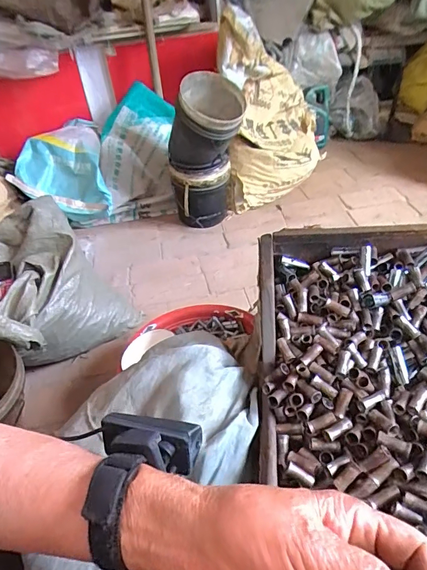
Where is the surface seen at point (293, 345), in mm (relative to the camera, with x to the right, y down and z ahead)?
(81, 61, 404)

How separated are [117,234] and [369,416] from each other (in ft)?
4.248

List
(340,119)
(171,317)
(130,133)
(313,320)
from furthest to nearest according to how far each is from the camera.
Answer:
(340,119)
(130,133)
(171,317)
(313,320)

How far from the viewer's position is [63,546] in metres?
0.252

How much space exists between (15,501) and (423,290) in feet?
1.335

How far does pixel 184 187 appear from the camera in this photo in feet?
4.745

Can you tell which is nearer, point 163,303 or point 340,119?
point 163,303

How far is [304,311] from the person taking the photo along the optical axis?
418mm

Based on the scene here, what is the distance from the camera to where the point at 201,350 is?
1.334 ft

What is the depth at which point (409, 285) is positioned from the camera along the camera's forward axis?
16.62 inches

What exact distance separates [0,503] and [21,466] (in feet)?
0.076

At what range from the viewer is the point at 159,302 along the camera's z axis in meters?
1.222

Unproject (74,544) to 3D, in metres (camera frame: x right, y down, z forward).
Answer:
(-0.088, 0.164, 0.251)

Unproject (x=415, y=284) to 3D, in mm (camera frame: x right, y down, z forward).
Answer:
(214, 0, 422)

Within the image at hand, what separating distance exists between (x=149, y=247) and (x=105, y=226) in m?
0.220

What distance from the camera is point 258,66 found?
156.8 centimetres

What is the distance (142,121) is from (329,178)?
792mm

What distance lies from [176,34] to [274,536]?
1.541m

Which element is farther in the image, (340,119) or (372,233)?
(340,119)

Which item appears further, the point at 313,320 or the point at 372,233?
the point at 372,233

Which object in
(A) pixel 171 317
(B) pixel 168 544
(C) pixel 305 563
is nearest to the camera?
(C) pixel 305 563

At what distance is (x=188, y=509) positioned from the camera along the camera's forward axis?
0.724ft

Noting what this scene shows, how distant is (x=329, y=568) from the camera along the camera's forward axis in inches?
7.25
